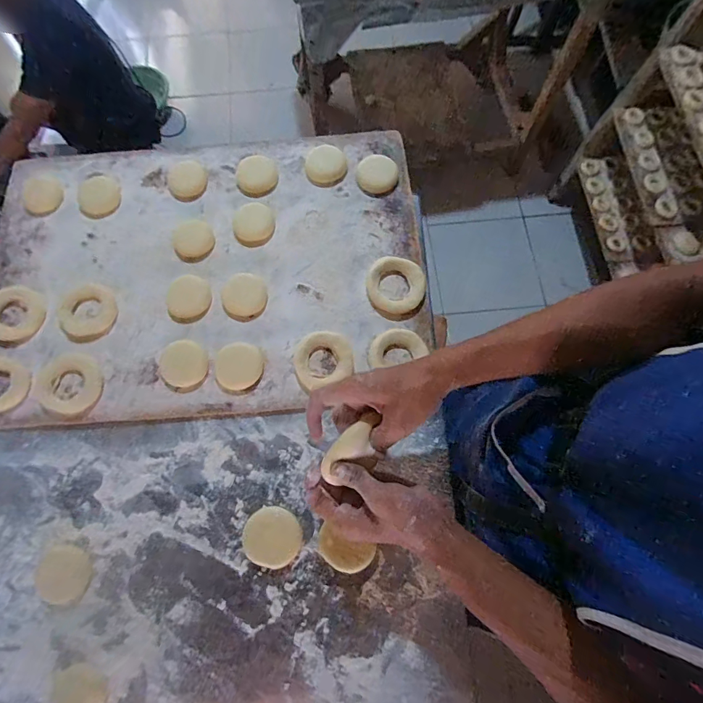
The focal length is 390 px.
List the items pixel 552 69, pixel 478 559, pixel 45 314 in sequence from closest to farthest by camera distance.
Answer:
pixel 478 559 < pixel 45 314 < pixel 552 69

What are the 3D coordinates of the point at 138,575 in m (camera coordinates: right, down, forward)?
(-0.247, 0.259, 0.440)

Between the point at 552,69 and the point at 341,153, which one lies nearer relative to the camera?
the point at 341,153

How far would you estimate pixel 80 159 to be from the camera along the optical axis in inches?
24.05

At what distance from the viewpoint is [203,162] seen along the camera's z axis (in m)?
0.604

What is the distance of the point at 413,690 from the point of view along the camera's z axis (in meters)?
0.416

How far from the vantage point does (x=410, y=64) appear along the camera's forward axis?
5.524 ft

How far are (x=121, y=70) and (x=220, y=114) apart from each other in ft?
1.667

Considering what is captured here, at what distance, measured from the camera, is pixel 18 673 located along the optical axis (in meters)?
0.411

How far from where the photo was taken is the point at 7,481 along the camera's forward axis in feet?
1.541

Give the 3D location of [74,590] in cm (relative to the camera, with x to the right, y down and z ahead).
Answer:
(-31.7, 27.4, 43.1)

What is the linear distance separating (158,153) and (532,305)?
55.42 inches

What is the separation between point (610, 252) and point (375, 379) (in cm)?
128.9

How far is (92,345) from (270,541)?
13.73 inches

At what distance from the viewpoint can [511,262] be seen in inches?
63.01

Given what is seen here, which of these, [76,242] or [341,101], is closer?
[76,242]

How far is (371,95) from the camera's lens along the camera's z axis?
5.270 feet

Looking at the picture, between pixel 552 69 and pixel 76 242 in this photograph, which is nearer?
pixel 76 242

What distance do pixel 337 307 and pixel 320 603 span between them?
14.04 inches

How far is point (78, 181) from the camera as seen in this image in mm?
590

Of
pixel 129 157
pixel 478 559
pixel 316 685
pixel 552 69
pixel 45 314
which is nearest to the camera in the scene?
pixel 478 559

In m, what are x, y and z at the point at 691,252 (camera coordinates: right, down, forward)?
(0.924, -0.269, 1.121)

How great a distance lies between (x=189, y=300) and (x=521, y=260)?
1.415m
